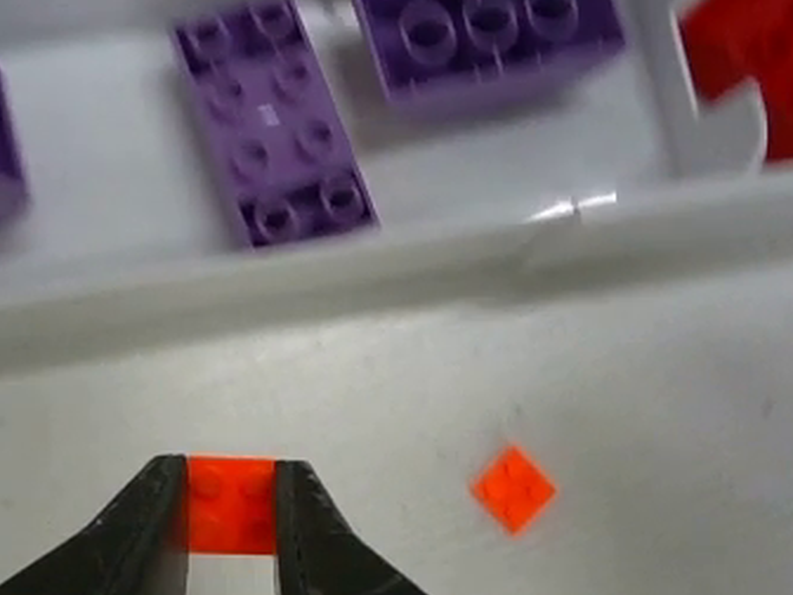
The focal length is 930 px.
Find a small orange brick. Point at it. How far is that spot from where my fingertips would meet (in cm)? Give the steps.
Where the fingertips would meet: pixel (244, 480), depth: about 14.9 cm
Small orange brick: pixel (508, 489), depth: about 23.9 cm
Ahead = object depth - fingertip depth = 23.9 - 14.9 = 9.0 cm
Right of the fingertips: about 6.5 cm
Down from the fingertips: about 1.2 cm
Total distance = sqrt(ahead^2 + right^2 + down^2) = sqrt(9.0^2 + 6.5^2 + 1.2^2) = 11.2 cm
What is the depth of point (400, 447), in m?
0.238
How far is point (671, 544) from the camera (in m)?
0.242
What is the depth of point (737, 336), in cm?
25.2
